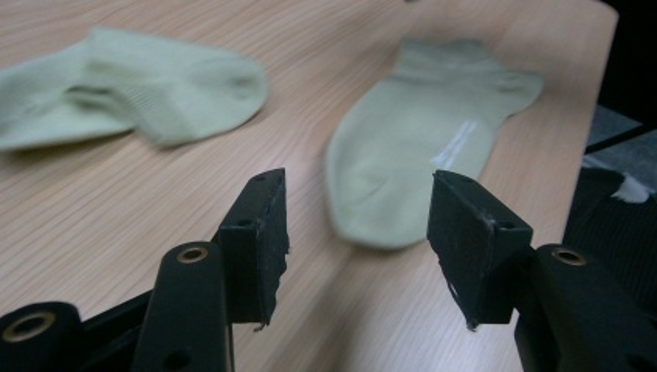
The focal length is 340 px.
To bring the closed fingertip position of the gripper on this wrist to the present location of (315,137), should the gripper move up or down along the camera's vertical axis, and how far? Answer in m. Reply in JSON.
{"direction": "up", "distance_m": 0.034}

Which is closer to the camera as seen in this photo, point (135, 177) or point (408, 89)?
point (135, 177)

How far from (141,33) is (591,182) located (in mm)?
317

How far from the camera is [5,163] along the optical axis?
15.2 cm

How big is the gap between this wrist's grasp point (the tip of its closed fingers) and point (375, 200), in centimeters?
4.5

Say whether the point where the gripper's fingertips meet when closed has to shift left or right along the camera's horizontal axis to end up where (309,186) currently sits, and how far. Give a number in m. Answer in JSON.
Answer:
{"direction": "left", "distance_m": 0.019}

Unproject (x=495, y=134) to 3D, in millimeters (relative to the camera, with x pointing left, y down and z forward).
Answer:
(-99, -31, 200)

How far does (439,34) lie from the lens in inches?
10.55

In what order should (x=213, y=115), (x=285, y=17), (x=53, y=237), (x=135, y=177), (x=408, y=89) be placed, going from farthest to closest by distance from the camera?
(x=285, y=17) > (x=408, y=89) > (x=213, y=115) > (x=135, y=177) > (x=53, y=237)

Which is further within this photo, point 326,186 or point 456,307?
point 326,186

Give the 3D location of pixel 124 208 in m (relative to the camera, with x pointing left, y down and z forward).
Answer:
(0.089, 0.010, 0.146)

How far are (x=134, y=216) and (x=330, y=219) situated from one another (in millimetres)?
86

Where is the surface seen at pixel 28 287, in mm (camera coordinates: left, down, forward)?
(110, 37, 123)

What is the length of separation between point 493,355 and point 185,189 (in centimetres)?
14.7

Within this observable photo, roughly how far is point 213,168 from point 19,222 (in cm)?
7.9

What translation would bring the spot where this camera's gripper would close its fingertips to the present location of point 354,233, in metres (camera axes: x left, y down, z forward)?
(-0.001, 0.013, 0.032)

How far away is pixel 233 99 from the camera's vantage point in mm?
187

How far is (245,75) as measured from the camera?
0.188 m

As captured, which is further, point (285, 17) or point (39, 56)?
point (285, 17)

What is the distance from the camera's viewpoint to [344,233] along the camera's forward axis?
145 millimetres

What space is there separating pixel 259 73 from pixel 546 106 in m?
0.191

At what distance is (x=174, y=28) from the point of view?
0.231 m

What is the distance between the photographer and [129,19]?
231mm

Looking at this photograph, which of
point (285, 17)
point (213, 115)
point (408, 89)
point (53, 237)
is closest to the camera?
point (53, 237)

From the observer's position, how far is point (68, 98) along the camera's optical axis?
0.556ft

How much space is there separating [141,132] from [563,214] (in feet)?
0.722

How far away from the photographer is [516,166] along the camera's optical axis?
18.9 cm
